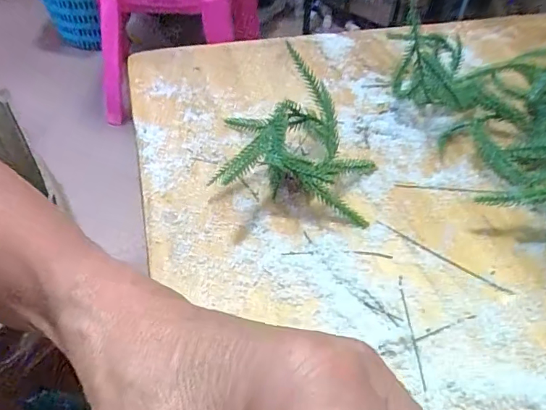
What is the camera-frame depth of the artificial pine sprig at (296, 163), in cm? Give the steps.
Edge pixels: (224, 121), (375, 164)
Actual size across the view ≈ 11.6 cm
Size in the image = √((375 - 224)² + (164 - 121)²) = 157 px
Focal length ≈ 460 px
Depth = focal length × actual size / size in the image = 460 × 11.6 / 157 = 34.0 cm
